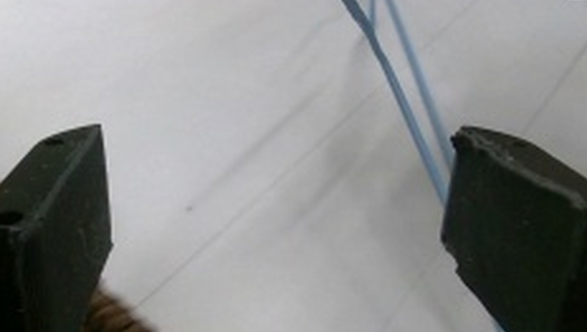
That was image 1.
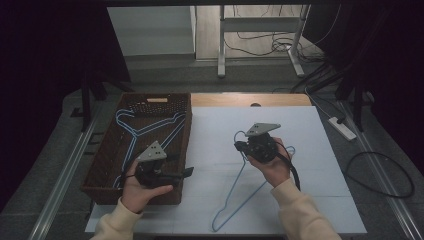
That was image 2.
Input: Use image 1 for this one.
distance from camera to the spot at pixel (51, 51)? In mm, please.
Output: 339
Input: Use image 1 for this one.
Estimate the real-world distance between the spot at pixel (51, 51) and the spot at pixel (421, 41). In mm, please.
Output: 264
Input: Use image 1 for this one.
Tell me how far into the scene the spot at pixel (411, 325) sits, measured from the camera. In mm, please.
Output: 265
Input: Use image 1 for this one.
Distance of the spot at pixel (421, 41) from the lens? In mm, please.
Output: 432
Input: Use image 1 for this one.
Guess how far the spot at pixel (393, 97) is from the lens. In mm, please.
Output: 381
